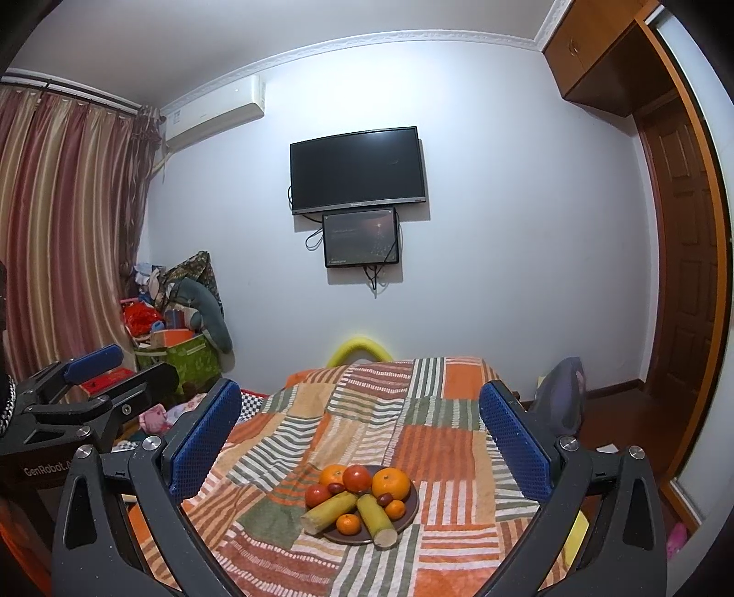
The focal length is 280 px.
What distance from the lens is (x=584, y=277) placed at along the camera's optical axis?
129.4cm

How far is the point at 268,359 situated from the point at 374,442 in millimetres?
1282

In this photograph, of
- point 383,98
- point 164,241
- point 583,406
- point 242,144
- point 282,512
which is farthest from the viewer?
point 164,241

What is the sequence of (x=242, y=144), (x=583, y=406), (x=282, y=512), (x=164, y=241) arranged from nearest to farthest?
1. (x=282, y=512)
2. (x=583, y=406)
3. (x=242, y=144)
4. (x=164, y=241)

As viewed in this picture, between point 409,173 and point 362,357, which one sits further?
point 362,357

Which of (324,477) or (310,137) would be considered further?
(310,137)

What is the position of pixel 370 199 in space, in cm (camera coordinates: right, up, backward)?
(5.8, 54.1, -139.0)

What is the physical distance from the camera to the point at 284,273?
63.44 inches

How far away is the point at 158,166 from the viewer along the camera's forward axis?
5.458ft

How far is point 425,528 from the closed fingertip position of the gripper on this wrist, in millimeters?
387

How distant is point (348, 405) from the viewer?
0.722m

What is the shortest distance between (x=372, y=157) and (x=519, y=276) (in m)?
1.018

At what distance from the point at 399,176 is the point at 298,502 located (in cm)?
141.2

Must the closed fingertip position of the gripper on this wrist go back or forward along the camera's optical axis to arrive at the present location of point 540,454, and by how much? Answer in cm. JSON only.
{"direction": "back", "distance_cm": 6.1}

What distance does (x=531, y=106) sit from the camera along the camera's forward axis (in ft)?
3.850

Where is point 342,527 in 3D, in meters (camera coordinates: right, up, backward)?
(-0.024, -0.339, -0.333)

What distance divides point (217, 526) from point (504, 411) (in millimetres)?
499

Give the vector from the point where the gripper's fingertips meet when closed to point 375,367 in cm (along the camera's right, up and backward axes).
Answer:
(5.1, -16.2, -75.8)

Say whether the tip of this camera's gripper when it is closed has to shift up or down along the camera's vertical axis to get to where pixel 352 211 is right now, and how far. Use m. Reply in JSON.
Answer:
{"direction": "up", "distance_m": 0.523}

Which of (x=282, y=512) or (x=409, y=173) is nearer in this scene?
(x=282, y=512)

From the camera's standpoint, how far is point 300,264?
1587 millimetres

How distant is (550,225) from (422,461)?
145.4 cm

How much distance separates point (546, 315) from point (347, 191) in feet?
4.311

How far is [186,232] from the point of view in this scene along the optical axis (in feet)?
5.557

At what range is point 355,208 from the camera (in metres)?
1.428

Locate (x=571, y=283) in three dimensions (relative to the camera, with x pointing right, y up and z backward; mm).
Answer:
(1241, 125, -1318)

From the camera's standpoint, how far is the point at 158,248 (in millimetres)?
1761
